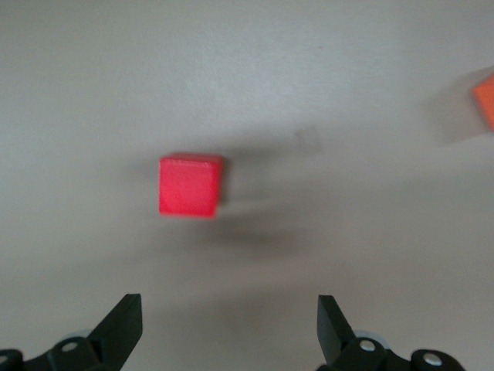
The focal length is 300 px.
1. In which direction and by how much should the end effector translate sideways to align with the red block at pixel <189, 177>?
Roughly 4.1 centimeters to the left for the red block at pixel <189, 177>.
2. Approach-axis distance from fingertips to the red block at pixel <189, 177>, please.
9.8 centimeters from the fingertips.
